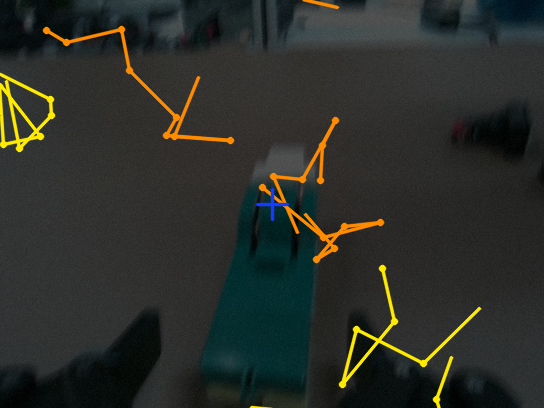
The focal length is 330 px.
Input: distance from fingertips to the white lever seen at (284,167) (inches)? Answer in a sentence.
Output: I'd put it at 3.8 inches.
